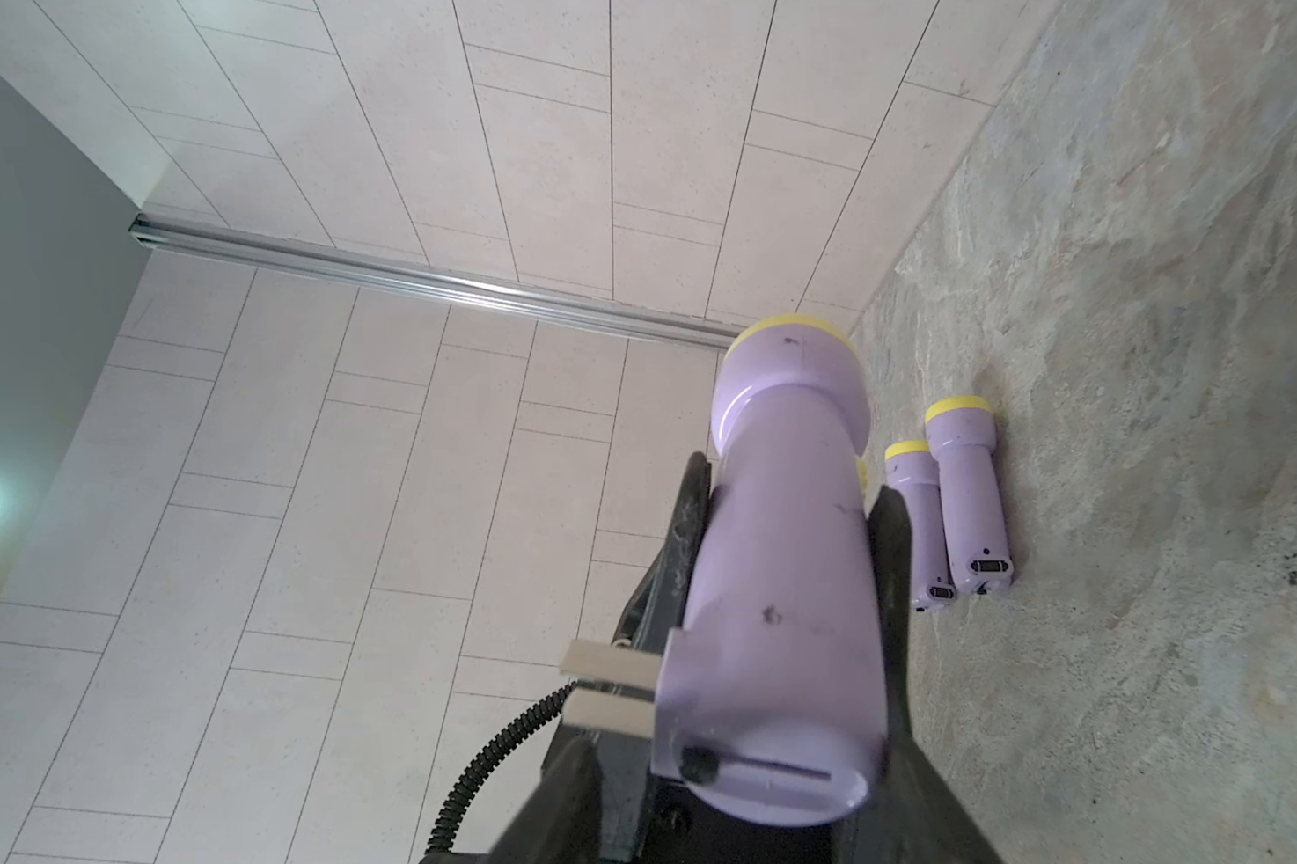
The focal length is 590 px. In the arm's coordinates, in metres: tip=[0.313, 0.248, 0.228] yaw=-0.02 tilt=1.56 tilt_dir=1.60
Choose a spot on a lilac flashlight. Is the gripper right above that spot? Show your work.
Lilac flashlight: at (961, 420)
Where the gripper would land: (735, 762)
Gap right in the image ≈ -0.082 m (as if seen from straight overhead; perspective puts the point's pixel right of the landing spot)
Gap up in the image ≈ 0.307 m
Image right, in the arm's axes = (cos(yaw), sin(yaw)) = (cos(-0.02), sin(-0.02)) = (1.000, -0.020)
Image up, in the arm's axes = (-sin(yaw), cos(yaw)) = (0.020, 1.000)
Move = gap right × image right + gap up × image up = -0.082 × (1.000, -0.020) + 0.307 × (0.020, 1.000) = (-0.076, 0.309) m
Goal = tip + move = (0.313, 0.248) + (-0.076, 0.309) = (0.237, 0.557) m
Length of the move = √((-0.076)² + 0.309²) = 0.318 m
Lined up (within 0.02 m)? 0.318 ≥ 0.02, so no
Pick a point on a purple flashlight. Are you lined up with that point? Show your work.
Purple flashlight: at (913, 474)
Where the gripper would land: (735, 762)
Gap right in the image ≈ -0.146 m (as if seen from straight overhead; perspective puts the point's pixel right of the landing spot)
Gap up in the image ≈ 0.335 m
Image right, in the arm's axes = (cos(yaw), sin(yaw)) = (cos(-0.02), sin(-0.02)) = (1.000, -0.020)
Image up, in the arm's axes = (-sin(yaw), cos(yaw)) = (0.020, 1.000)
Move = gap right × image right + gap up × image up = -0.146 × (1.000, -0.020) + 0.335 × (0.020, 1.000) = (-0.139, 0.338) m
Goal = tip + move = (0.313, 0.248) + (-0.139, 0.338) = (0.174, 0.586) m
Length of the move = √((-0.139)² + 0.338²) = 0.365 m
Lined up (within 0.02 m)? 0.365 ≥ 0.02, so no
